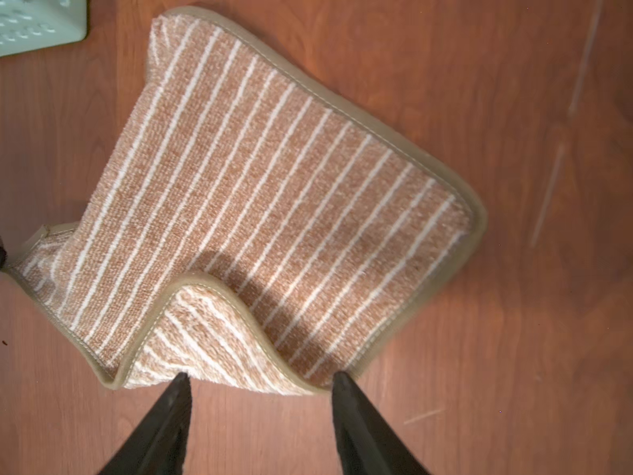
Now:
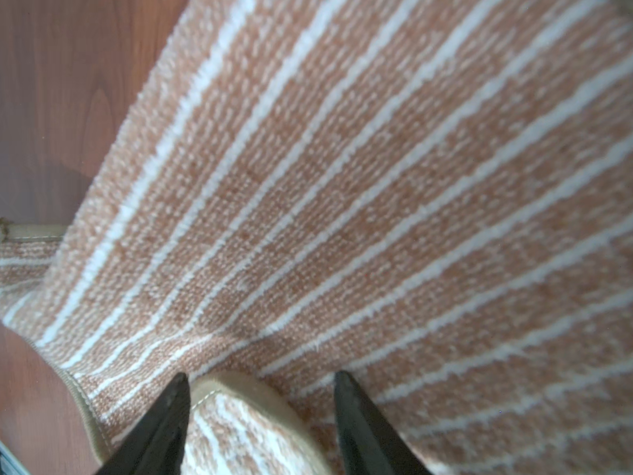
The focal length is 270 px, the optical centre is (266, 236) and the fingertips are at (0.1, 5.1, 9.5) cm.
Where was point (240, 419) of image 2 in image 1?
[191, 302]
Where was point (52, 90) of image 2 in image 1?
[68, 155]
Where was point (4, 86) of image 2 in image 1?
[33, 161]
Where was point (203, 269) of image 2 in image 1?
[161, 209]
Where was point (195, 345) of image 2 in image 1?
[165, 275]
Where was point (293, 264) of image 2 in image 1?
[208, 201]
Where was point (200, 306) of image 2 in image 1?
[163, 236]
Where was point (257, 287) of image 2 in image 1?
[193, 219]
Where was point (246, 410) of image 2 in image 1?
[191, 290]
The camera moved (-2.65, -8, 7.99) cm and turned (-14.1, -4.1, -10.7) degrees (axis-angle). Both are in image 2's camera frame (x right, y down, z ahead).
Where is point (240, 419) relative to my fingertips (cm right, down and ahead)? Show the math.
Match in image 1: (191, 302)
Lens distortion: small
Without the rotation = (191, 302) rotated by (14.1, 4.1, 10.7) degrees = (208, 222)
Shift in y = 222 - 419 = -197 px
Pixels from centre = 222 - 236 = -14 px
Depth = (focal length * move down - pixels from centre * move ahead) / shift = (270 * (-8) - (-14) * 7.99) / (-197) = (-2160 - (-111.86)) / (-197) = -2048.14 / (-197) = 10.4 cm
Right of the camera ~ -1.0 cm
Down from the camera ~ 6.6 cm
From the fingertips = (right, down, depth) - fingertips = (-1.0, 6.6, 10.4) - (0.1, 5.1, 9.5) = (-1.1, 1.5, 0.9) cm
Between the fingers? maybe
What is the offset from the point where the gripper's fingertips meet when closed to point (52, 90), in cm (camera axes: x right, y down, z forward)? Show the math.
Match in image 1: (68, 155)
Lens distortion: small
Without the rotation = (68, 155) rotated by (14.1, 4.1, 10.7) degrees = (99, 43)
Shift in x = 99 - 52 = 47 px
Pixels from centre = 99 - 266 = -167 px
Depth = (focal length * move right - pixels from centre * move ahead) / shift = (270 * (-2.65) - (-167) * 7.99) / 47 = (-715.5 - (-1334.33)) / 47 = 618.83 / 47 = 13.2 cm
Right of the camera ~ -10.5 cm
Down from the camera ~ -6.8 cm
From the fingertips = (right, down, depth) - fingertips = (-10.5, -6.8, 13.2) - (0.1, 5.1, 9.5) = (-10.6, -11.9, 3.7) cm
Between the fingers? no
